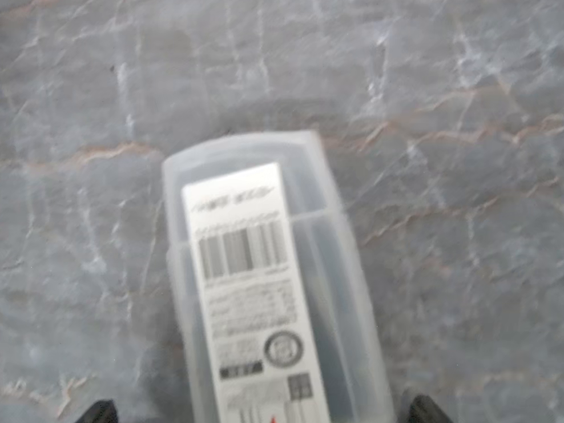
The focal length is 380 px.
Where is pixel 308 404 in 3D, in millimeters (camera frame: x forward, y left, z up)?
(82, -5, -38)

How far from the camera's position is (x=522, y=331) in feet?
0.325

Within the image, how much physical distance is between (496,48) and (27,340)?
0.493 feet

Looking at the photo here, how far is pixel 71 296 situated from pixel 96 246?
1.5 centimetres

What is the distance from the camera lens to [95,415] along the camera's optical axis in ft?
0.280

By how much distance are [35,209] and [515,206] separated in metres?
0.134

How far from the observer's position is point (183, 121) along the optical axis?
11.2 cm

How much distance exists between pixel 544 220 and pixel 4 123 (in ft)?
0.512

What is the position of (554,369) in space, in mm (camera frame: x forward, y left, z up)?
(98, -64, -35)

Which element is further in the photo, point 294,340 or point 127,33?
point 127,33

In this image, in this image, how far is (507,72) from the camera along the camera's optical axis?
0.106m

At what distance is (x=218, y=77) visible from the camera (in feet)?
0.368

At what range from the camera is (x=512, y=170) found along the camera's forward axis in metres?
0.103

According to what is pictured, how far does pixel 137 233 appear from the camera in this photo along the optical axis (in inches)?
4.28

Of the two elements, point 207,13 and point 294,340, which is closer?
point 294,340

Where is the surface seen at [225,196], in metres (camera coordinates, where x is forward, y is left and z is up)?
(0.094, 0.014, 0.004)

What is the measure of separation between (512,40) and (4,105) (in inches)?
5.89

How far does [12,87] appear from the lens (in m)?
0.117

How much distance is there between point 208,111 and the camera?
4.38 inches

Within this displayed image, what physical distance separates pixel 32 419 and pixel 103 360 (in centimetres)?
2.6
